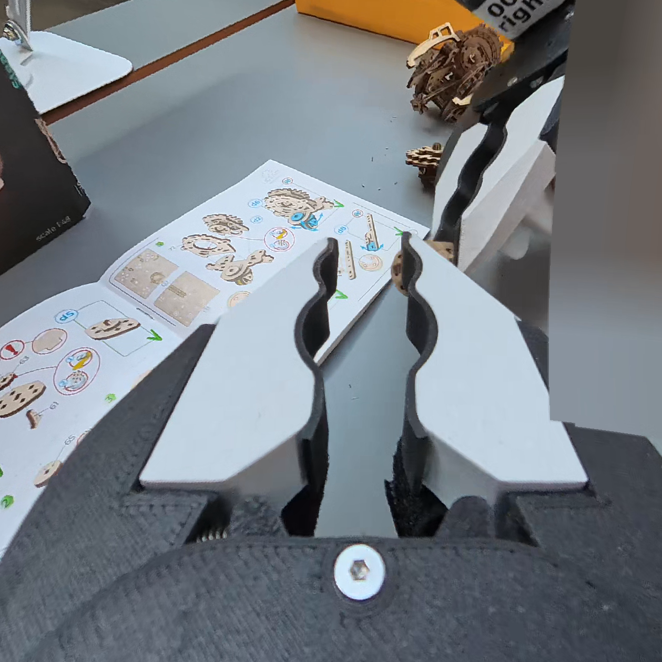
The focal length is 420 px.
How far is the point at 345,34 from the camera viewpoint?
0.47 metres

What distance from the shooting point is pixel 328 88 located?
1.288 ft

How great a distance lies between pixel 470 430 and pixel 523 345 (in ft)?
0.08

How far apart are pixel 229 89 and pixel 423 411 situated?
41.7cm

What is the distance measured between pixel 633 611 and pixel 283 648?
38 millimetres

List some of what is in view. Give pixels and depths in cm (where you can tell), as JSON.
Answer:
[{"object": "larger wooden assembly", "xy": [455, 70]}, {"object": "grey worktop", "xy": [217, 111], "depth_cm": 37.2}]

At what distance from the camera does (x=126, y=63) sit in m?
0.42

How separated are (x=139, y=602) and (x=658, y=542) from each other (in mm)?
65

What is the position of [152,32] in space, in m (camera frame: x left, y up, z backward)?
(0.202, 0.346, -0.469)

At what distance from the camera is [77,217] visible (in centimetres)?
29.1

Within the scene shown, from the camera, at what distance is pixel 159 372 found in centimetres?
8.9

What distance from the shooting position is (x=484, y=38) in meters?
0.31

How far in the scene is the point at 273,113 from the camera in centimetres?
36.7

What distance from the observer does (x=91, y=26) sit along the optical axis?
18.78 inches

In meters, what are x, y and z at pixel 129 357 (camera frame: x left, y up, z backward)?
(0.096, -0.010, -0.223)
